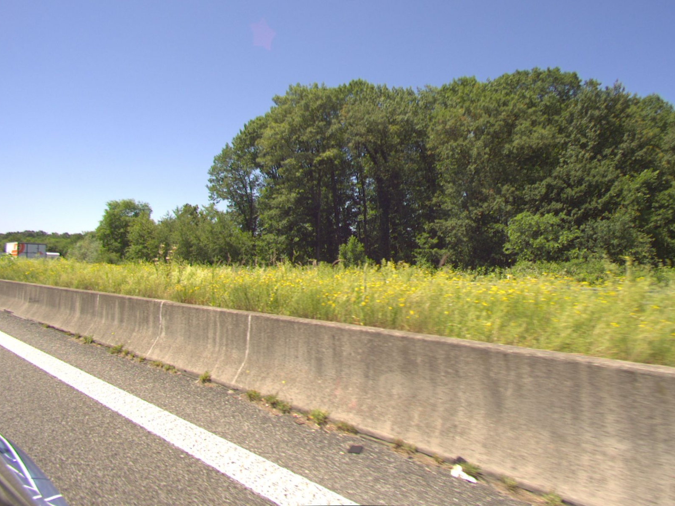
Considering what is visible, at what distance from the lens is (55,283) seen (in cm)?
1005

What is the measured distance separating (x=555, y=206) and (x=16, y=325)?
3734cm

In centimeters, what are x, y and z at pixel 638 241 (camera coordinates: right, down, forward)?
(2323, -87, 3168)

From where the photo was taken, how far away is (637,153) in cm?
4041

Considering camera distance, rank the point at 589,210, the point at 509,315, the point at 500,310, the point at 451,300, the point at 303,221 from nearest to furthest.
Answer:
the point at 509,315
the point at 500,310
the point at 451,300
the point at 589,210
the point at 303,221

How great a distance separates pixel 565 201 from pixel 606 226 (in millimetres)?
4643

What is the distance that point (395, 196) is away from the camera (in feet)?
178

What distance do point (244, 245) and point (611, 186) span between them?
133ft

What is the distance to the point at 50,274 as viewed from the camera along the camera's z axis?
12.0 m

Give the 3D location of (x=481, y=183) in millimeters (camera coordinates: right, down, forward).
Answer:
(14598, -6849, 42008)

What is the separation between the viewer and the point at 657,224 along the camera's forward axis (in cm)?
4003

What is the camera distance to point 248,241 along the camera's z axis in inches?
2124

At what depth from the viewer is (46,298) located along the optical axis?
9.69 m

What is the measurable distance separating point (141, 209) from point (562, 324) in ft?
274

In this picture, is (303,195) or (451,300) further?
(303,195)

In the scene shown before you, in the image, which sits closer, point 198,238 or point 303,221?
point 198,238

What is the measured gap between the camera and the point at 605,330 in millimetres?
2925

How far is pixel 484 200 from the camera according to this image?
45837 millimetres

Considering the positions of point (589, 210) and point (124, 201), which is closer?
point (589, 210)

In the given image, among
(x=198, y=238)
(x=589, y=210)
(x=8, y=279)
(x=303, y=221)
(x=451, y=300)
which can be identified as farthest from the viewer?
(x=303, y=221)

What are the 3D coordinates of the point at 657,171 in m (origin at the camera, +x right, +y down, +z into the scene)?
(29.00, -7.15, 37.05)

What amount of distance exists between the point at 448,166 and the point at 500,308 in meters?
45.8

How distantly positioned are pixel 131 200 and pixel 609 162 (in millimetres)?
72959
